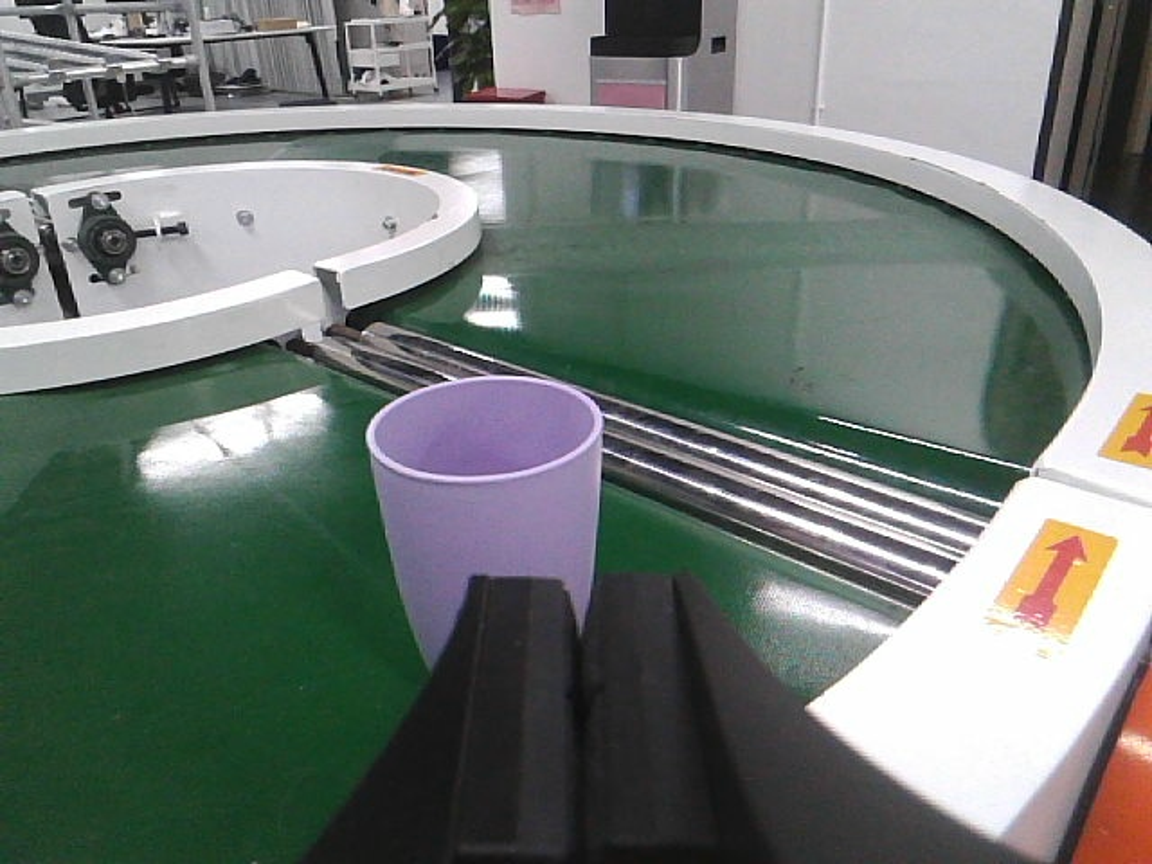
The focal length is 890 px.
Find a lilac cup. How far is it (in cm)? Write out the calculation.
Position in the image: (483, 506)
Opposite edges: (385, 537), (599, 488)
Size in the image = √((599 - 385)² + (537 - 488)²) = 220 px
Real size ≈ 7.0 cm
Distance = focal length × real size / size in the image = 890 × 7.0 / 220 = 28.3 cm
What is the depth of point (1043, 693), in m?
0.254
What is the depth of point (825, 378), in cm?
55.0
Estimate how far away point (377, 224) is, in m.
1.035
